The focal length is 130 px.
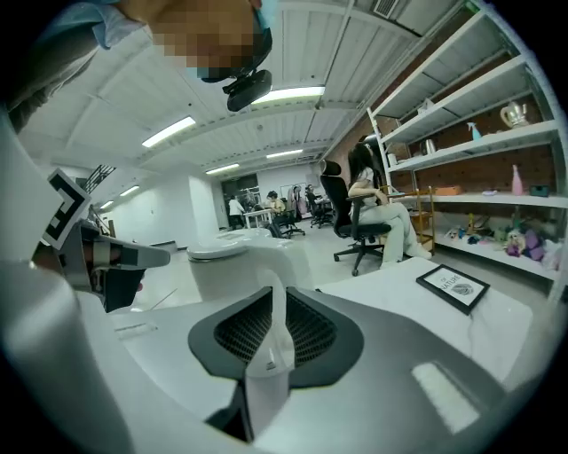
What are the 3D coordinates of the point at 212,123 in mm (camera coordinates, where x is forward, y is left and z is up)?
(2270, 1483, 2099)

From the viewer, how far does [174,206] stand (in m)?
3.595

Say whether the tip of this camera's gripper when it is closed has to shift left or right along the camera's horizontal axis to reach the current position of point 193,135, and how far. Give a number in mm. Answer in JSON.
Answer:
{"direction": "left", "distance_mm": 1935}

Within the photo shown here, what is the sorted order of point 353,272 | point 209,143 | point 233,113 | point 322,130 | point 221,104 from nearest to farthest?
point 353,272
point 221,104
point 233,113
point 209,143
point 322,130

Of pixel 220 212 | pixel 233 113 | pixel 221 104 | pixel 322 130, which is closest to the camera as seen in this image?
pixel 221 104

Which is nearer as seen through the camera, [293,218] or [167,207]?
[293,218]

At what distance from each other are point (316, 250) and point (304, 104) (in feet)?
9.483

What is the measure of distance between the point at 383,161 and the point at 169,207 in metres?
5.500

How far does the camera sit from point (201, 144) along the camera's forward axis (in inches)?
114.88

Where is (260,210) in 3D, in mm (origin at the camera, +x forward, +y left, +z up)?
(2875, 478, 258)

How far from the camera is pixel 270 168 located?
15.595ft

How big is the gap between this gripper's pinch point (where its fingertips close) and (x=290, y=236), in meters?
2.971

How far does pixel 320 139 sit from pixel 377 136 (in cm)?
315.8

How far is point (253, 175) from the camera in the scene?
4848mm

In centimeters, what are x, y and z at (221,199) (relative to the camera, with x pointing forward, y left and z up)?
(508.0, 245.7, 94.2)

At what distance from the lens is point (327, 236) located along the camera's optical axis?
2.582 meters

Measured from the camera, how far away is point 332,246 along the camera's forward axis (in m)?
1.942

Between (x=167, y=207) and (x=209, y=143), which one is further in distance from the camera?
(x=167, y=207)

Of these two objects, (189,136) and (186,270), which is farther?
(189,136)

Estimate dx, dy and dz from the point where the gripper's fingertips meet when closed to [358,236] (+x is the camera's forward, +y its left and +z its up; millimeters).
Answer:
(1047, -725, -78)

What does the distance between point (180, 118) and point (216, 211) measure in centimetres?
368.9

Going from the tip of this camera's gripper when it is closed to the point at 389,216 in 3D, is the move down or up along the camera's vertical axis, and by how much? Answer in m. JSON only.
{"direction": "up", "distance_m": 0.103}

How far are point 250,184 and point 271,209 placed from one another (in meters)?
2.627

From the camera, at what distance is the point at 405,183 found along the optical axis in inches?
67.52

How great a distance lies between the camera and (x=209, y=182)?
484.8cm

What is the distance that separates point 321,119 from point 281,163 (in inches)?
84.65

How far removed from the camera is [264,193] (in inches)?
192.91
